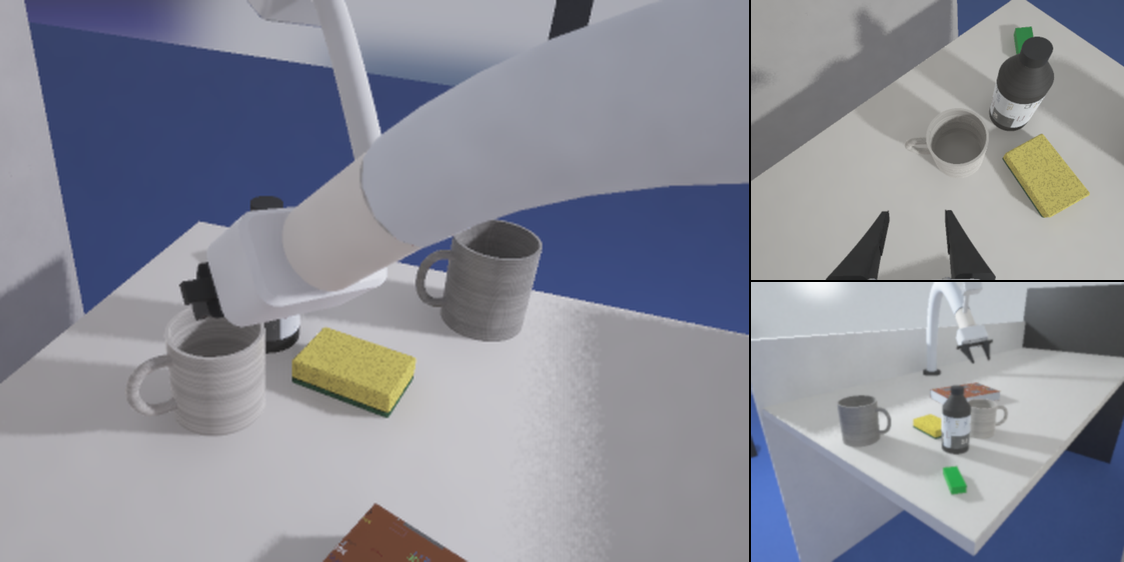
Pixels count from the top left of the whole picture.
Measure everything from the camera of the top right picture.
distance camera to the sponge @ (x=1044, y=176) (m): 0.294
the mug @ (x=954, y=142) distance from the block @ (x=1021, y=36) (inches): 9.0
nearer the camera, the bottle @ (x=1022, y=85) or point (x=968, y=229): bottle @ (x=1022, y=85)
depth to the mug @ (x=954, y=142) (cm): 34.8
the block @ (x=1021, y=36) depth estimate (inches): 15.3
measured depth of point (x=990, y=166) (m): 0.333
